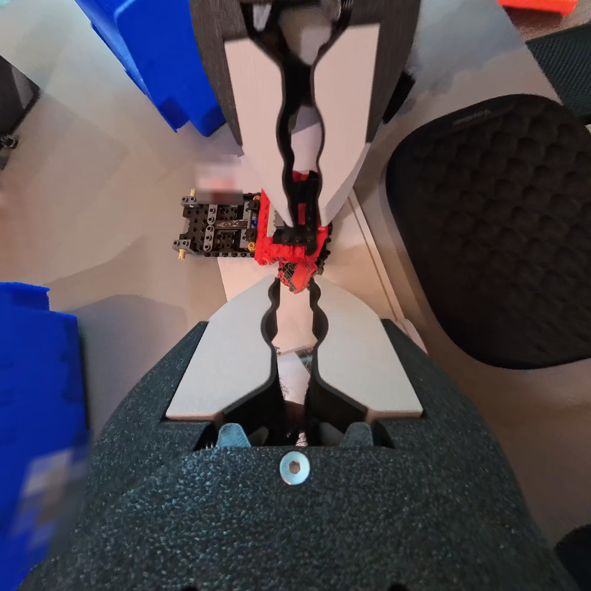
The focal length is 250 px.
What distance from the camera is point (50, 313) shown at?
0.202 metres

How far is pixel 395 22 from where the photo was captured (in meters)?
0.096

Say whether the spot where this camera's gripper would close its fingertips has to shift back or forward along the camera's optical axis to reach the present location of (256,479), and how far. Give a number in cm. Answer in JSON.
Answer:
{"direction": "back", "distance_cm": 9.6}

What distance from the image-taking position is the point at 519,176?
0.530 ft

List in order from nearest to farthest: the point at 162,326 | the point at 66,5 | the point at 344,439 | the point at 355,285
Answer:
the point at 344,439 < the point at 355,285 < the point at 162,326 < the point at 66,5

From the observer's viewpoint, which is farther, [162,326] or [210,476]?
[162,326]

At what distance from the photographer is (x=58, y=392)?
0.630 ft

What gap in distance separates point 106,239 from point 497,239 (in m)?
0.328

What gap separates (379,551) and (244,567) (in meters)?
0.021

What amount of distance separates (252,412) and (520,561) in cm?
5.7

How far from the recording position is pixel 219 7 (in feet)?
0.339

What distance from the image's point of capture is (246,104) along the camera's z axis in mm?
123

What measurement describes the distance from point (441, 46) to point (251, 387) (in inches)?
12.09

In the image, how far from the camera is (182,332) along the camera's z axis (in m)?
0.211

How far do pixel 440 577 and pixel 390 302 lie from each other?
6.11 inches

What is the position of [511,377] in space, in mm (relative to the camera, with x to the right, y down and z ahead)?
(138, 53, 159)

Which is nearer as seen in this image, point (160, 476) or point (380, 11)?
point (160, 476)

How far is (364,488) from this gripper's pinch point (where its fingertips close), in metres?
0.108

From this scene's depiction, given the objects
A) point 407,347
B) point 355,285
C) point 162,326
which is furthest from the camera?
point 162,326

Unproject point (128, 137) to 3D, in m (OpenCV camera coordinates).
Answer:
(-0.178, -0.168, 0.264)

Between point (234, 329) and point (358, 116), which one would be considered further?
point (358, 116)

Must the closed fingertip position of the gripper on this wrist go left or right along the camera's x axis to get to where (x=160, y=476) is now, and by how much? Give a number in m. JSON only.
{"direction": "left", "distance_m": 0.026}

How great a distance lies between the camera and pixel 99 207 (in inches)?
10.01

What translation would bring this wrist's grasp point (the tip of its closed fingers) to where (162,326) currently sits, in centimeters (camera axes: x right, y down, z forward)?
(-11.5, 3.6, 7.2)

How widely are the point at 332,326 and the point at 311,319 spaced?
0.099 meters

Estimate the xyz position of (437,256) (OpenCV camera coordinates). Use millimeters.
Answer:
(95, -26, 166)

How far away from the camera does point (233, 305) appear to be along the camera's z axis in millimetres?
104
